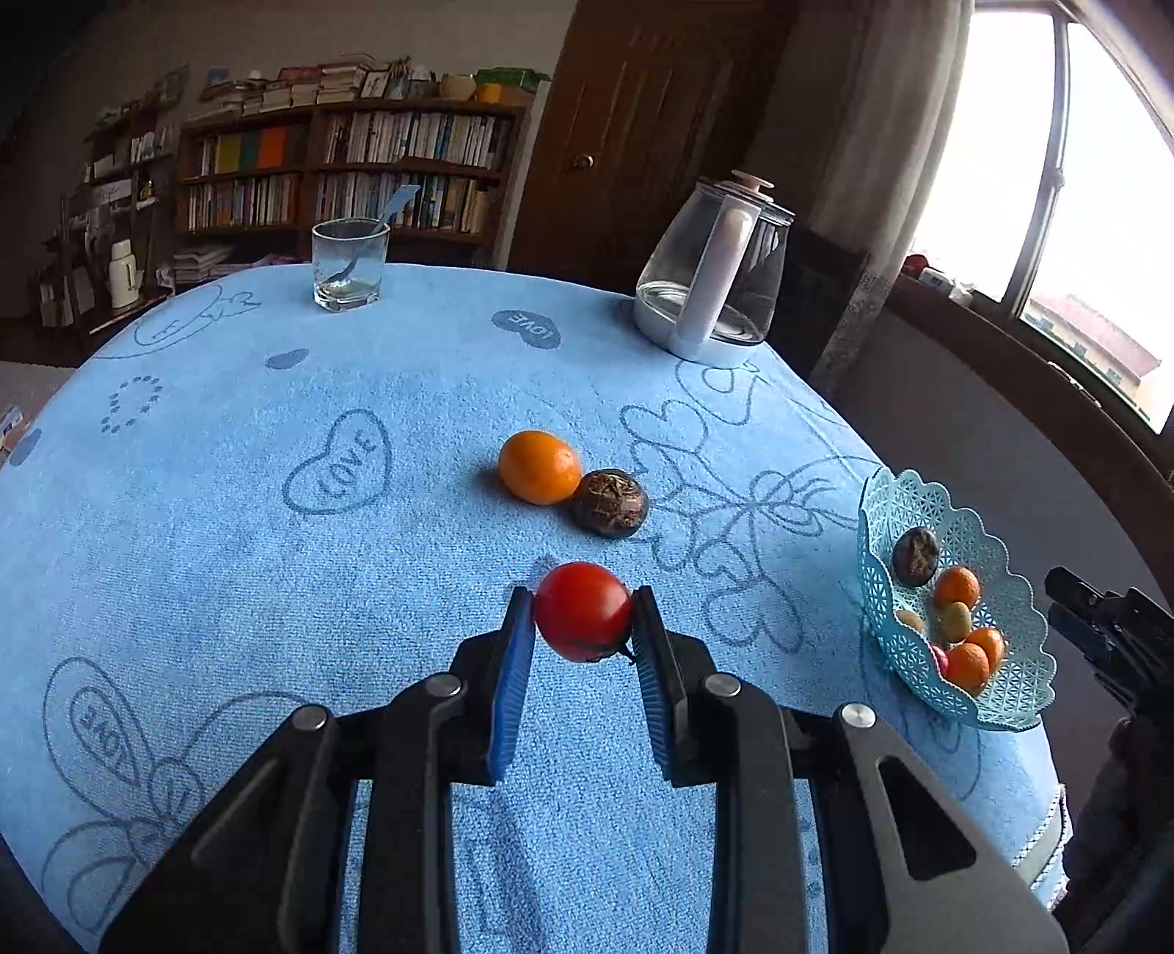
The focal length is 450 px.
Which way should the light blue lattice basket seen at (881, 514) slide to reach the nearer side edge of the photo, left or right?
Right

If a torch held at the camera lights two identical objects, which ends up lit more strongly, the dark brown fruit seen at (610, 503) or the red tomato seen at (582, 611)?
The red tomato

